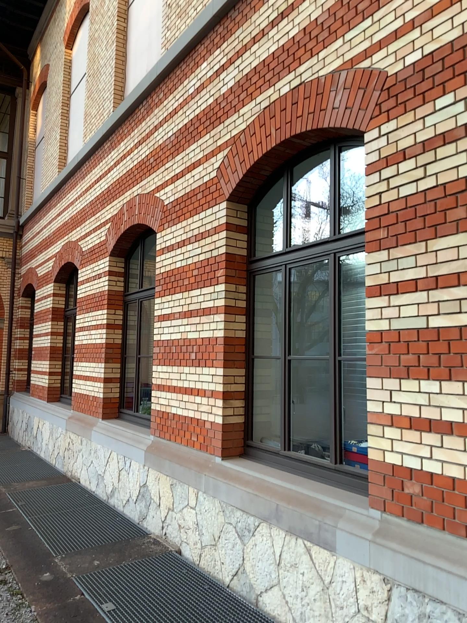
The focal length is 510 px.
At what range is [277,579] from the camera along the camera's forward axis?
357 cm

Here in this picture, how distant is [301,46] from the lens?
4.00m

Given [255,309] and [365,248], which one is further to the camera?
[255,309]

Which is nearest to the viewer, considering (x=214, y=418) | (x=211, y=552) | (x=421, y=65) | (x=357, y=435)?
(x=421, y=65)

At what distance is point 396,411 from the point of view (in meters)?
2.97

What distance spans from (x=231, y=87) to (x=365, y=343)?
9.66 feet

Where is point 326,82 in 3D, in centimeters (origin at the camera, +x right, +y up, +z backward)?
(67, 160, -371)

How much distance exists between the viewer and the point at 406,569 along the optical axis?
2711 millimetres

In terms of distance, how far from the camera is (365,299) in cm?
320

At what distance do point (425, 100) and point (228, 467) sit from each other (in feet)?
10.3

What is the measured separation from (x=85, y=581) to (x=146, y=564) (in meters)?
0.50

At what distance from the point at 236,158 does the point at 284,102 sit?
731 millimetres

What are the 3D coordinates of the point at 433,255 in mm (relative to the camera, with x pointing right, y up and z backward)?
(1098, 269, -2818)

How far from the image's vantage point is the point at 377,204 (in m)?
3.20

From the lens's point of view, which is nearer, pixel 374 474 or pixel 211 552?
pixel 374 474

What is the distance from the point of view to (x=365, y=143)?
11.2ft

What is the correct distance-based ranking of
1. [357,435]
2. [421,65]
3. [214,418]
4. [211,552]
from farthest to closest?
1. [214,418]
2. [211,552]
3. [357,435]
4. [421,65]

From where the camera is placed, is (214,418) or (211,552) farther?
(214,418)

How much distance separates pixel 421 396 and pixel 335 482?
114cm

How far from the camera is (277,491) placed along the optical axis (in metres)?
3.73

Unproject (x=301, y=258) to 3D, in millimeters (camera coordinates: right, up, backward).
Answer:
(568, 385, -4234)

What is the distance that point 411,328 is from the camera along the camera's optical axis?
2.90 meters

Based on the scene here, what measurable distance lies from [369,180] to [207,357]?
7.69ft
